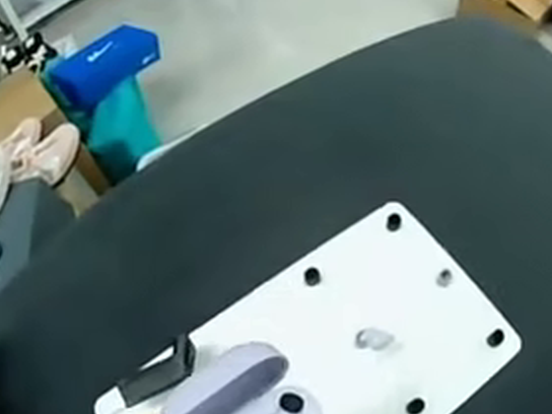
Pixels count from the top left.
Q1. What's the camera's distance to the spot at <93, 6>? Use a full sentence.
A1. The estimated depth of the spot at <93, 6> from the camera is 245.7 centimetres.

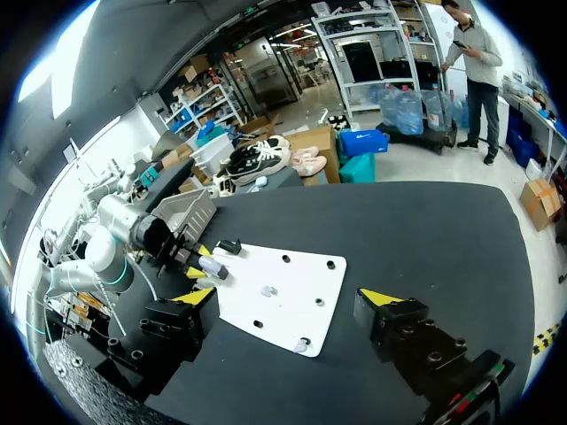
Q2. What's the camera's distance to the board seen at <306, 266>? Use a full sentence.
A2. The estimated depth of the board seen at <306, 266> from the camera is 29.8 centimetres.

